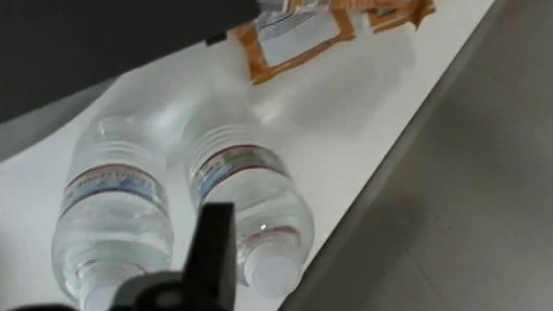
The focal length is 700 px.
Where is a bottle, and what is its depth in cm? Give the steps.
Pixel: (116, 228)
Endpoints: (59, 218), (169, 218)
Apparent size = 169 - 59 = 110 px
Actual size: about 6.1 cm
Depth = focal length * actual size / apparent size = 700 * 6.1 / 110 = 38.8 cm
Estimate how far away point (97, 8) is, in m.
0.27
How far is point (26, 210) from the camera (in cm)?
49.2
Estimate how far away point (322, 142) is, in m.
0.53
